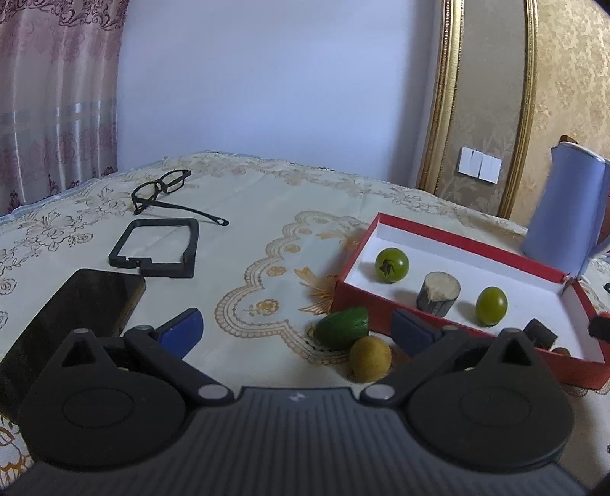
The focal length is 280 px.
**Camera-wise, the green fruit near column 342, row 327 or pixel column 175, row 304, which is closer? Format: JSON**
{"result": "green fruit near column 342, row 327"}

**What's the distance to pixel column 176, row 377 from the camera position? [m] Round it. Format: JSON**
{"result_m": 0.06}

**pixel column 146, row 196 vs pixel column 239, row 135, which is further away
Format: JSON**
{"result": "pixel column 239, row 135"}

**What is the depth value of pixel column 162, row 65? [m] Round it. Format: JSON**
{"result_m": 0.86}

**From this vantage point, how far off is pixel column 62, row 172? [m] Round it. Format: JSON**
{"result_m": 0.80}

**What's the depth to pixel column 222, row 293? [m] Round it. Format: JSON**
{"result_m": 0.23}

